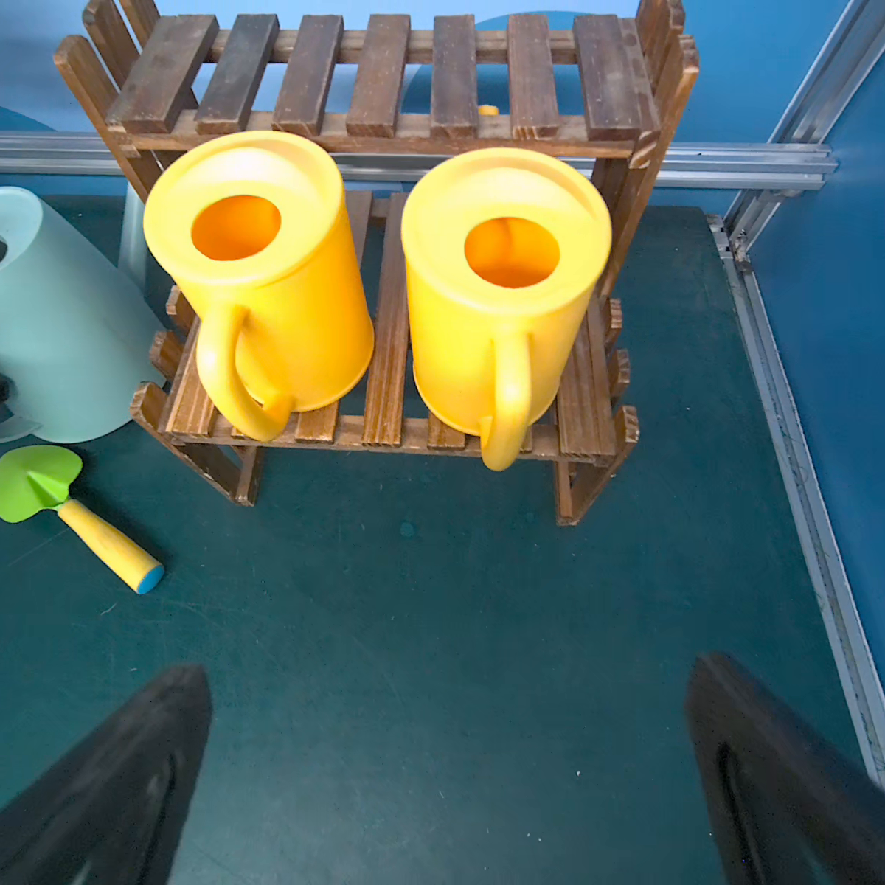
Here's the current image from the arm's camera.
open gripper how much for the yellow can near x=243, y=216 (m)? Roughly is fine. The physical width of the yellow can near x=243, y=216 comes out to 0.08 m.
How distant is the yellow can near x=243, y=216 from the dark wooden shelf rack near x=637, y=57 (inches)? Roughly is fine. Going straight from the dark wooden shelf rack near x=637, y=57 to the yellow can near x=243, y=216 covers 9 in.
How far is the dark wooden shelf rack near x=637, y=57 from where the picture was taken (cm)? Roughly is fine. In camera coordinates, the dark wooden shelf rack near x=637, y=57 has a depth of 27 cm.
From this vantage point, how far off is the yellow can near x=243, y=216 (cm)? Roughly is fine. The yellow can near x=243, y=216 is at a depth of 24 cm.
